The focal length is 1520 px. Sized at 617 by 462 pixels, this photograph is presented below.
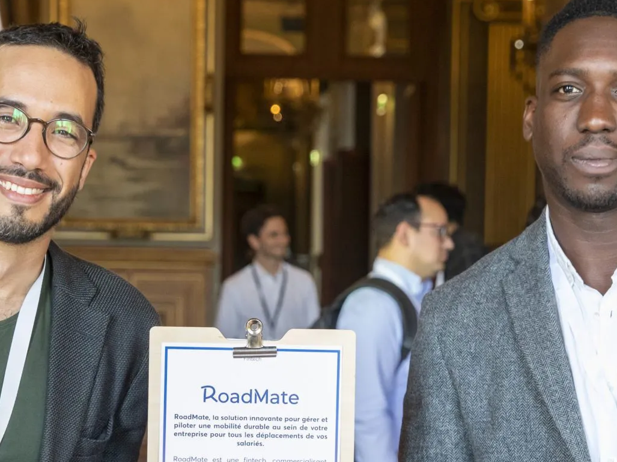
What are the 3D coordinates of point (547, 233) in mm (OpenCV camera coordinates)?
(332, 4, 2125)

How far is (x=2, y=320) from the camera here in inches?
83.1

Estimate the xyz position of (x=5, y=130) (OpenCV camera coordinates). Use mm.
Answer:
(-409, -136, 2053)

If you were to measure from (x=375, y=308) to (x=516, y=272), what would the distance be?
2.35m

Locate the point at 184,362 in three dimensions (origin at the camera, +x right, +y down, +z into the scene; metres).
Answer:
(-0.18, 0.19, 2.14)

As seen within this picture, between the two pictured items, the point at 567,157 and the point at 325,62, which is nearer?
the point at 567,157

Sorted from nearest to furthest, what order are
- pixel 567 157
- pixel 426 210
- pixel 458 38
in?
pixel 567 157, pixel 426 210, pixel 458 38

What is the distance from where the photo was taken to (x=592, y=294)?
2079 mm

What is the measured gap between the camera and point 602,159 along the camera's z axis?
1988 mm

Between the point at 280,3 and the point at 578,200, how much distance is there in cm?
1273

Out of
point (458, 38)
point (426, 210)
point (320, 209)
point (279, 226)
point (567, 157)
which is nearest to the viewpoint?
point (567, 157)

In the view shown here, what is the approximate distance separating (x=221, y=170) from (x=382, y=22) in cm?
437

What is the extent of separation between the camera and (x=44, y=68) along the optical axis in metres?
2.07

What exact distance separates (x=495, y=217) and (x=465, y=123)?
0.95 metres

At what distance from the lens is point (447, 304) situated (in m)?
2.14

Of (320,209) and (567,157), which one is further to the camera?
(320,209)

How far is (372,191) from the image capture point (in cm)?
1595

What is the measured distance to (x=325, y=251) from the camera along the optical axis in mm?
15228

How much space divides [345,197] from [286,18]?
6.20 ft

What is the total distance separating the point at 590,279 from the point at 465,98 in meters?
12.1

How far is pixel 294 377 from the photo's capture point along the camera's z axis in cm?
216

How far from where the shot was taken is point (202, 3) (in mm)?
9678
